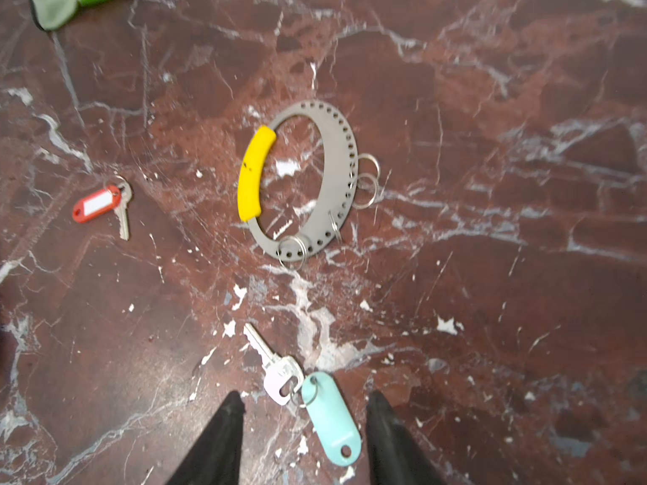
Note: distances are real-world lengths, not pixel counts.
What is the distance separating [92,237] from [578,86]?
1.313 ft

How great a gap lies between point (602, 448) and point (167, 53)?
17.51 inches

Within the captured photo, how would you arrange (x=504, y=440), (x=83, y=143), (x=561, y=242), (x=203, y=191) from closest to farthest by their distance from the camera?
(x=504, y=440) → (x=561, y=242) → (x=203, y=191) → (x=83, y=143)

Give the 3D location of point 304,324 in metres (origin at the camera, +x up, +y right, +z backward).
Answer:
(-0.052, -0.014, -0.191)

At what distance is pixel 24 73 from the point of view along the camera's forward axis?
12.31 inches

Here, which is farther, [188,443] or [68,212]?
[68,212]

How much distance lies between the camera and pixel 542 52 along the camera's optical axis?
237mm

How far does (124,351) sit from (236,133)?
18.6cm

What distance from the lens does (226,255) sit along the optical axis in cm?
21.2

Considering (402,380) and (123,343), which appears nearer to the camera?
(402,380)

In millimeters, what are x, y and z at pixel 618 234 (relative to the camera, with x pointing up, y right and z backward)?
(5, 180, -190)

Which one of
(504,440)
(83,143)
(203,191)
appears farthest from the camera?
(83,143)

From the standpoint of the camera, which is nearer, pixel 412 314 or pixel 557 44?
pixel 412 314

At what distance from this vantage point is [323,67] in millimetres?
259

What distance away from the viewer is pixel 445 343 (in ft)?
0.59

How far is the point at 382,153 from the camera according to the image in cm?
22.5

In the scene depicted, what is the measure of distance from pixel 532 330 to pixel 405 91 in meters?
0.18

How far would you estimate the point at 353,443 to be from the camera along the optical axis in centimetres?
16.7

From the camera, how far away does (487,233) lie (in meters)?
0.20

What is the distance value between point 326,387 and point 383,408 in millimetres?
104

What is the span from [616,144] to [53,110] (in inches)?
19.80

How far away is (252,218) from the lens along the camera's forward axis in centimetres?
21.7

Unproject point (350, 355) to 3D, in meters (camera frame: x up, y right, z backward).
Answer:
(-0.067, 0.016, -0.183)
